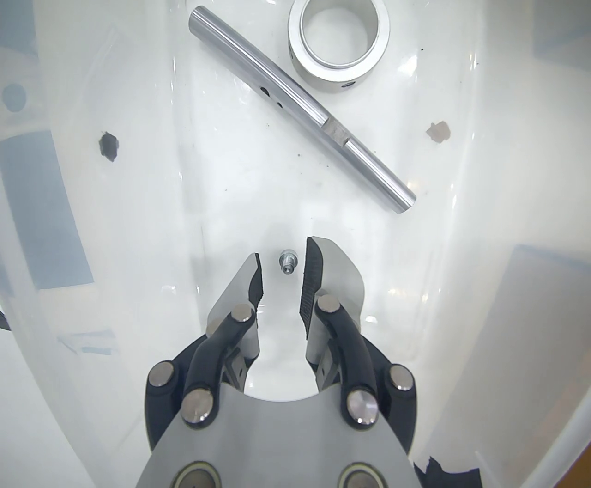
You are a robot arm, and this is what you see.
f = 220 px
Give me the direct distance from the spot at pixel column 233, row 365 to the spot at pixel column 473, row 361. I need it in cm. about 21.9 cm
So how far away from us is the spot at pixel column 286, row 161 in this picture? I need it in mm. about 139 mm
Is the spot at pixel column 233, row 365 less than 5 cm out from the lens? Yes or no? no
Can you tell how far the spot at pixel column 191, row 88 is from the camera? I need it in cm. about 12.7 cm
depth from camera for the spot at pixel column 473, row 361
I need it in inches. about 7.2 in
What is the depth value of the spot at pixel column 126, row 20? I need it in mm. about 115 mm
